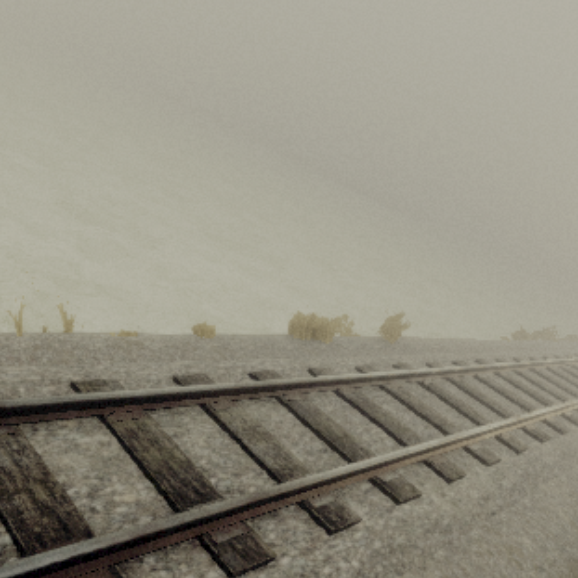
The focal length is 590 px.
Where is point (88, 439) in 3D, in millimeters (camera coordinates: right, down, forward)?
(-1785, 1336, 4976)

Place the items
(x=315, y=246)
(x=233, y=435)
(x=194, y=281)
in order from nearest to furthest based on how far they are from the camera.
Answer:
(x=233, y=435)
(x=194, y=281)
(x=315, y=246)

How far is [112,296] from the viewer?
1165cm

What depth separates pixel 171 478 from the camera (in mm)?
4969

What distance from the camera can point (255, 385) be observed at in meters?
7.14

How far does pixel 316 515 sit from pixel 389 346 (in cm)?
787

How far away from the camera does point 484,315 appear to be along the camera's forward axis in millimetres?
30960

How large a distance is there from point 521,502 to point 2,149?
17116mm

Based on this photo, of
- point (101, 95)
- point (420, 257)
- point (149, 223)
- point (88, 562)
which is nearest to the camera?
point (88, 562)

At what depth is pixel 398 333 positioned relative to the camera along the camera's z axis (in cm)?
1344

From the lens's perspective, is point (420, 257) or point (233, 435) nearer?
point (233, 435)

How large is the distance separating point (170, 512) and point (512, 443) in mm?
7241

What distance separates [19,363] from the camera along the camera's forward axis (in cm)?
580

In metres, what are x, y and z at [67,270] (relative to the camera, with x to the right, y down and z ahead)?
(-4.60, -0.38, 11.79)

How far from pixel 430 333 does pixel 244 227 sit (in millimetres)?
8371

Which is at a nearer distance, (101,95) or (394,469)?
(394,469)

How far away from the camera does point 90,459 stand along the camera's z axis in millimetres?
4734

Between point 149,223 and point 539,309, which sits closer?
point 149,223

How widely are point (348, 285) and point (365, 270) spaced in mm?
5003
